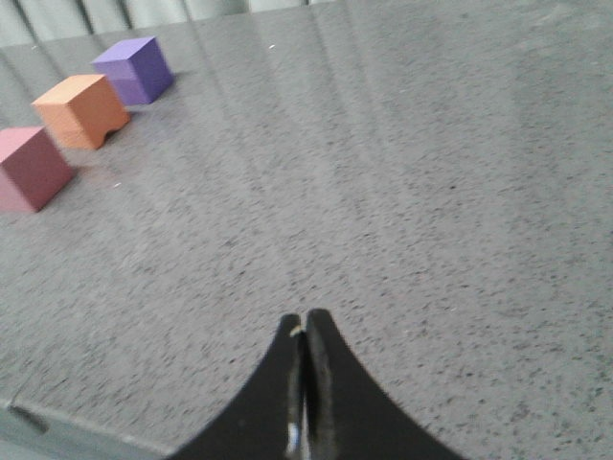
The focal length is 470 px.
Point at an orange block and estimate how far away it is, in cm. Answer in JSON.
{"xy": [81, 107], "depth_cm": 51.0}
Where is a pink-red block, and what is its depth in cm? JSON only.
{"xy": [34, 172], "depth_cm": 45.4}
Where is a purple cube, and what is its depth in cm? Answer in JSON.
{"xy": [135, 67], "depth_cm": 56.5}
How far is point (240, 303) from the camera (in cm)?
31.0
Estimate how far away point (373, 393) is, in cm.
7.8
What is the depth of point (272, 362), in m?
0.09
